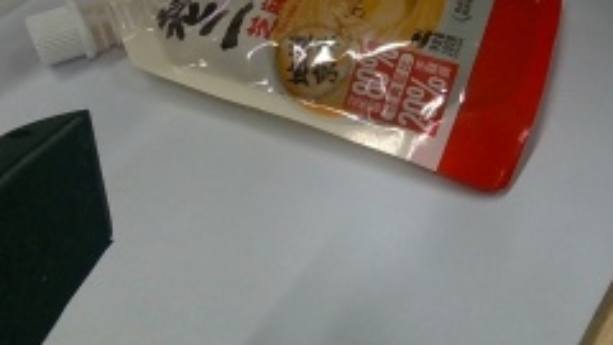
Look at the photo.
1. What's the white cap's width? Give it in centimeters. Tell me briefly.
Somewhere near 1.9 centimetres.
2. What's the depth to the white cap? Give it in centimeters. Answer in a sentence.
It's roughly 18.2 centimetres from the lens.
